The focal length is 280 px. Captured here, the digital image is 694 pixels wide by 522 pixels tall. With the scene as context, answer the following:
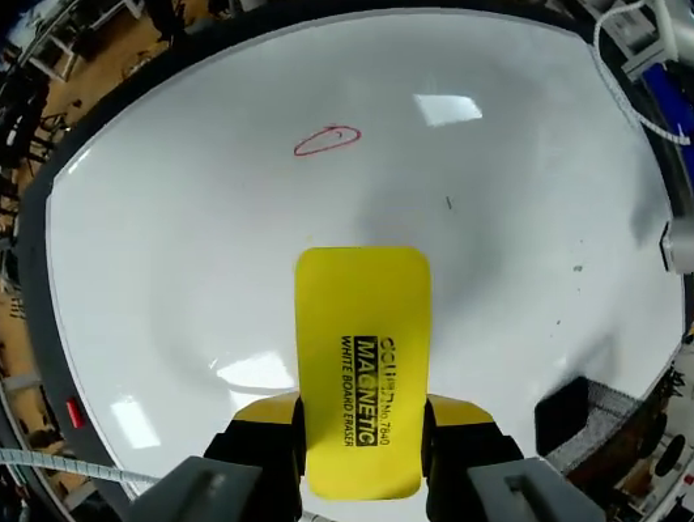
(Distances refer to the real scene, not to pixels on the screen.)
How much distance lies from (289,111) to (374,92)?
7.2cm

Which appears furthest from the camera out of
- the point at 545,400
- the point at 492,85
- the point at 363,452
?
the point at 492,85

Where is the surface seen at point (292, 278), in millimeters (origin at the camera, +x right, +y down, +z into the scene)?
(-39, 12, 192)

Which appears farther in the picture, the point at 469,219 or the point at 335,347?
the point at 469,219

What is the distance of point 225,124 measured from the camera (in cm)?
20.1

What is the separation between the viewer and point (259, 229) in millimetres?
195

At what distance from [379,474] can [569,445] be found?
26.4 cm

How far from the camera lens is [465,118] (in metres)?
0.20

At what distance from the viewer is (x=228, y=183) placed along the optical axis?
19.8 centimetres

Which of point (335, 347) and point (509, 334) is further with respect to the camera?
point (509, 334)

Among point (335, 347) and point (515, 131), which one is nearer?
point (335, 347)

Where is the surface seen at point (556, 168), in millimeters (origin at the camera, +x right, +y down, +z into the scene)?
(197, -93, 196)

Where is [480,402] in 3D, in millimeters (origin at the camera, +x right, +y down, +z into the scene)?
(108, 114, 184)

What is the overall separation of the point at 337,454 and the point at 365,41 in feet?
1.02

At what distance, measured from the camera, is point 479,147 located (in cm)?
19.7

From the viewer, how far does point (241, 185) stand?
7.77 inches

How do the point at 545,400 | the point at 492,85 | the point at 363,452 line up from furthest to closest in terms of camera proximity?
1. the point at 492,85
2. the point at 545,400
3. the point at 363,452

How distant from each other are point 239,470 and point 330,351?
0.160 feet

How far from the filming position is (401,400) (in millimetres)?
84

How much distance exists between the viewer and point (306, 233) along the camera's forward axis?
194 millimetres

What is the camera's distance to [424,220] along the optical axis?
194mm

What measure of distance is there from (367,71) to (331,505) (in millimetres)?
392

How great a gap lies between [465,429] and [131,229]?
28.2cm
